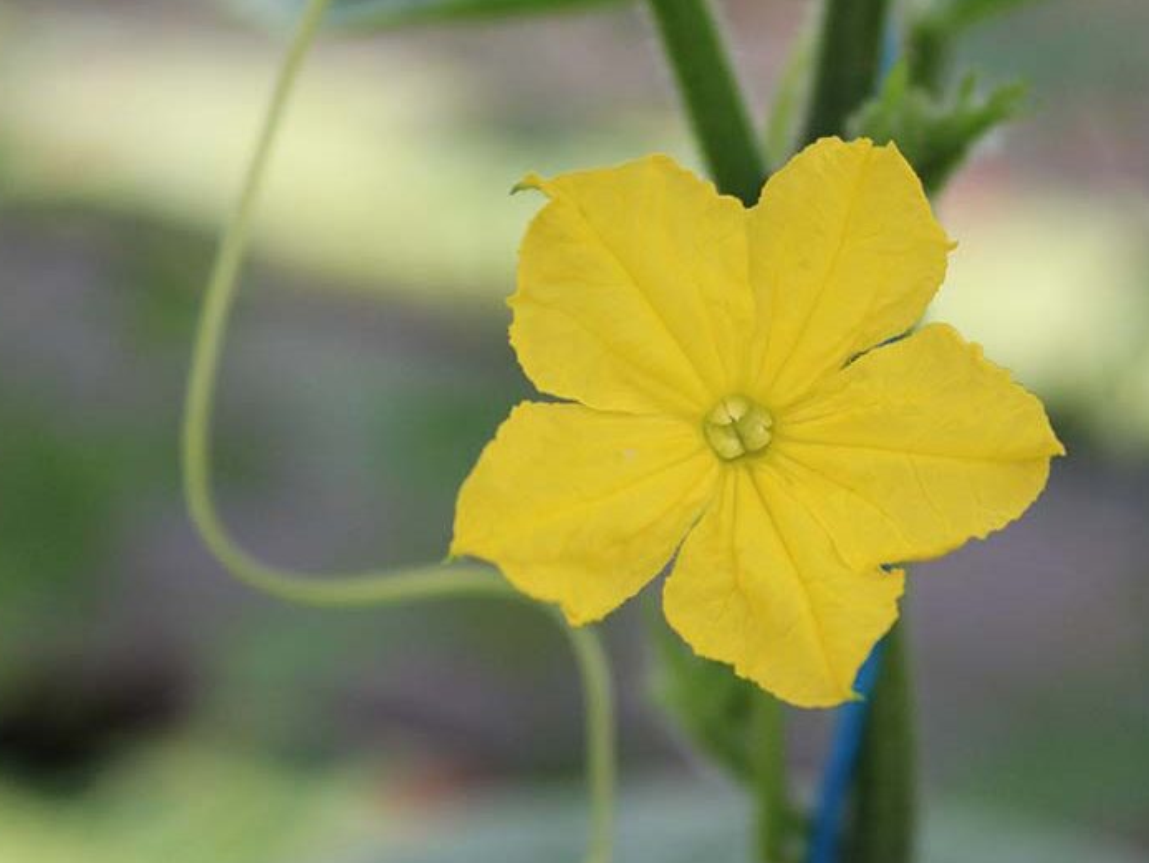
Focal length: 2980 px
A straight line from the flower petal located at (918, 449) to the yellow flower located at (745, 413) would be 1.5 centimetres long.
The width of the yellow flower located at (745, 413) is 4.1 centimetres.
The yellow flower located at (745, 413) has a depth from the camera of 23.9 centimetres.
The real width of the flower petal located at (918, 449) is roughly 2.0 centimetres.
